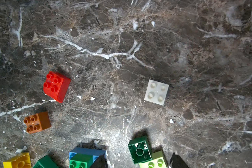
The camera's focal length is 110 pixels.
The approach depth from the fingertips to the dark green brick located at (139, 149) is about 6.9 centimetres.
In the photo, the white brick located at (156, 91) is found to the right of the gripper.
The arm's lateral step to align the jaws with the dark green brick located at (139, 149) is 0.2 centimetres right.
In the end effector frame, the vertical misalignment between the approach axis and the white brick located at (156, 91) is 1.5 centimetres up.
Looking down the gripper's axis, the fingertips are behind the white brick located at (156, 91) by 9.6 centimetres.
